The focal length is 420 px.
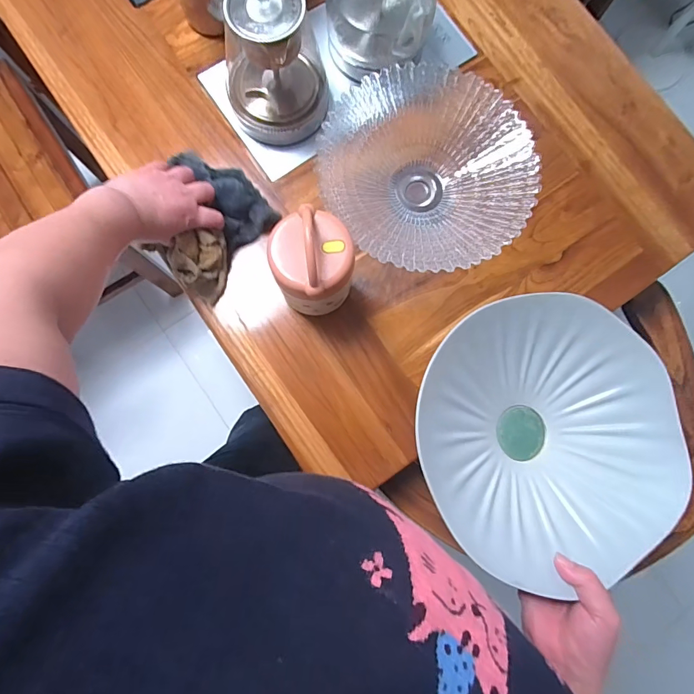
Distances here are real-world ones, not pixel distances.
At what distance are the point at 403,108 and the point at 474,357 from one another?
358 millimetres

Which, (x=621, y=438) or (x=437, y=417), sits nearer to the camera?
(x=437, y=417)

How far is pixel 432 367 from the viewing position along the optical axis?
386 mm

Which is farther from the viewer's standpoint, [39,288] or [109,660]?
[39,288]

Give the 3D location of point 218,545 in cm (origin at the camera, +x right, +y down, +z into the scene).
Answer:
(-4.9, 7.6, 16.1)

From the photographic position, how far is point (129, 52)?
0.631 meters

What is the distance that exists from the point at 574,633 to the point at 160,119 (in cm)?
79.6

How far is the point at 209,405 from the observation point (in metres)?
1.316

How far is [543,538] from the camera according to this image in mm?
407

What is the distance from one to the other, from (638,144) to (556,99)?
139 millimetres

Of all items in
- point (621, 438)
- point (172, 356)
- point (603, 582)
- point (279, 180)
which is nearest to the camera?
point (603, 582)

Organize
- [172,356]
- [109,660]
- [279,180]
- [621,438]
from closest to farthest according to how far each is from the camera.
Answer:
[109,660] < [621,438] < [279,180] < [172,356]

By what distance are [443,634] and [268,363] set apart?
1.323 ft

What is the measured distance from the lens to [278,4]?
0.472m

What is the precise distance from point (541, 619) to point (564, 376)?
240 mm

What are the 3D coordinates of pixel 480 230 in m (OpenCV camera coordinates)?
(0.167, -0.146, 0.524)

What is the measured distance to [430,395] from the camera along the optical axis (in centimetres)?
38.6

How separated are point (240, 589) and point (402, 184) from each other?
21.25 inches

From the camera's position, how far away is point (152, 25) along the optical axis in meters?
0.641

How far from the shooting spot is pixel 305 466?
537 millimetres

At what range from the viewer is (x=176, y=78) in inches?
24.60

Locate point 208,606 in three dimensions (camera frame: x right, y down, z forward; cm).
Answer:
(-4.7, 8.9, 14.3)
